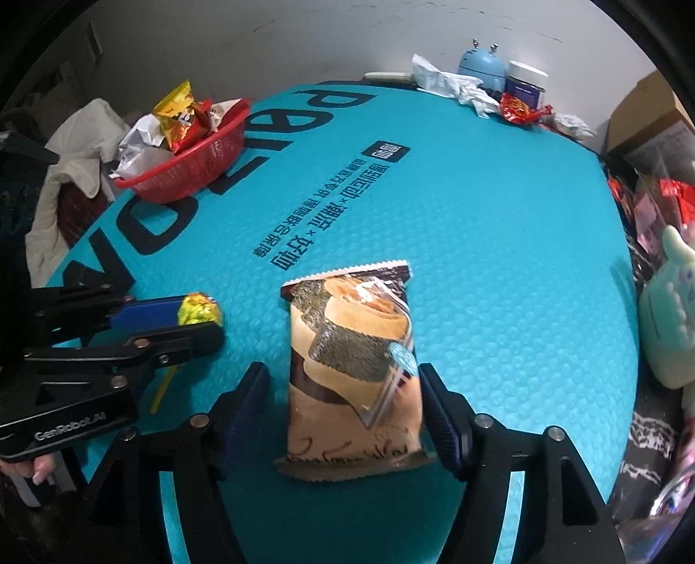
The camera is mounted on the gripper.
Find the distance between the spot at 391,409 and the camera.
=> I'd estimate 9.5 cm.
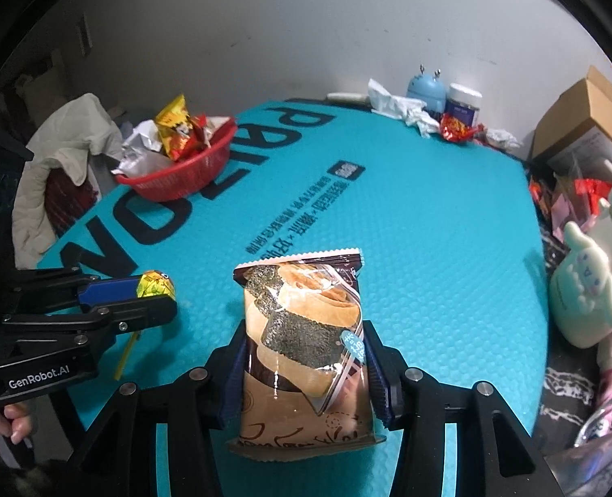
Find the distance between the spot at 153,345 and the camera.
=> I'd estimate 16.0 cm.
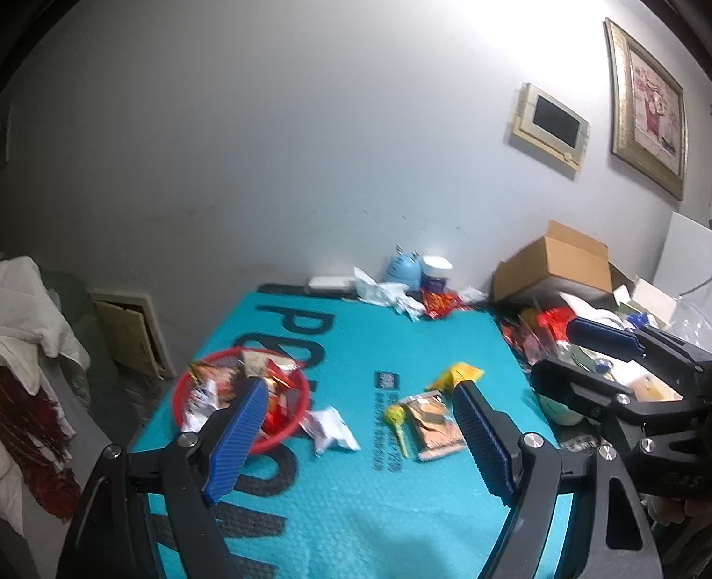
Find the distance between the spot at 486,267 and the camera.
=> I'd estimate 70.3 cm.
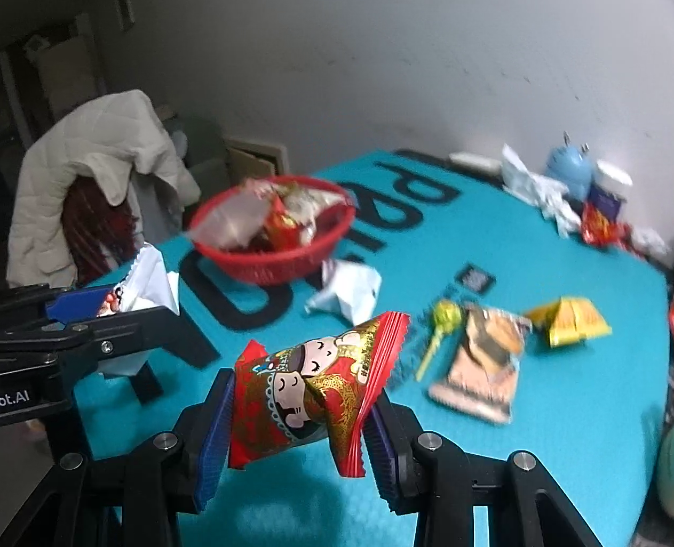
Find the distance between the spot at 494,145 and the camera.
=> I'd estimate 53.7 cm.
